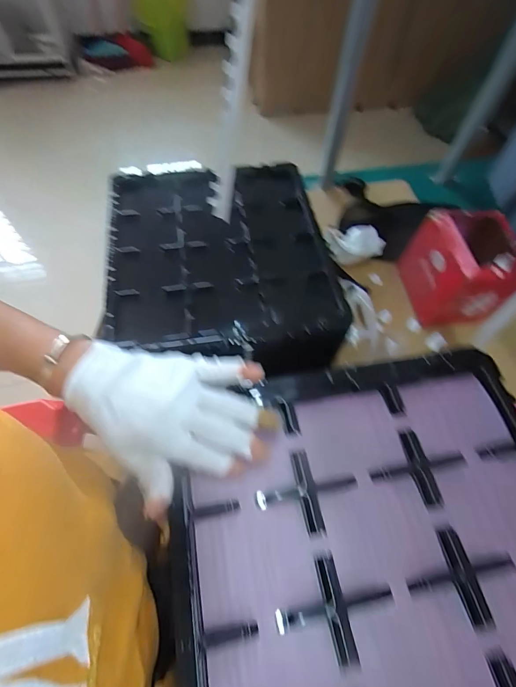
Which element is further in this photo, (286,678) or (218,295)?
(218,295)

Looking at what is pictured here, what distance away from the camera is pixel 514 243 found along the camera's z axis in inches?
20.39

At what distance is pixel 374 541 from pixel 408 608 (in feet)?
0.151

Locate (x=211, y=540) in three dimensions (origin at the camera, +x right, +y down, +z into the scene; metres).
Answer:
(-0.037, 0.159, 0.265)

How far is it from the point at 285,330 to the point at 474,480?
0.254m

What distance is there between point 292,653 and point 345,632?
0.040 m

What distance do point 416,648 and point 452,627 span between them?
31 millimetres

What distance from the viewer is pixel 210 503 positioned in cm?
27.7

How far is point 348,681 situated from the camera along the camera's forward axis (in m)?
0.221

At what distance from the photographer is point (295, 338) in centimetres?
43.4

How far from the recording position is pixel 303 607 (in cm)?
24.3

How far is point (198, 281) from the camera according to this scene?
478 millimetres

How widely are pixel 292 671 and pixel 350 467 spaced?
0.474 feet

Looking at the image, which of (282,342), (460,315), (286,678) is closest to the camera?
(286,678)

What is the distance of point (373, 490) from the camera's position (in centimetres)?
28.3

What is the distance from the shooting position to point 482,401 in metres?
0.314

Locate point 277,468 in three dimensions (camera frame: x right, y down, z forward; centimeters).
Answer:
(1.7, 11.0, 28.9)

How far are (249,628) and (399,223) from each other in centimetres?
75.7

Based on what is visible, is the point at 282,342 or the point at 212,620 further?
the point at 282,342

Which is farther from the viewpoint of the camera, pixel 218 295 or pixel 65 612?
pixel 218 295

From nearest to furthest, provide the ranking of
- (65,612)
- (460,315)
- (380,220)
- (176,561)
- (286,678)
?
(65,612) → (286,678) → (176,561) → (460,315) → (380,220)

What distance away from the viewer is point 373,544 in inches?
10.47

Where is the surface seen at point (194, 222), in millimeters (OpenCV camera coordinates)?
(-104, -200, 544)
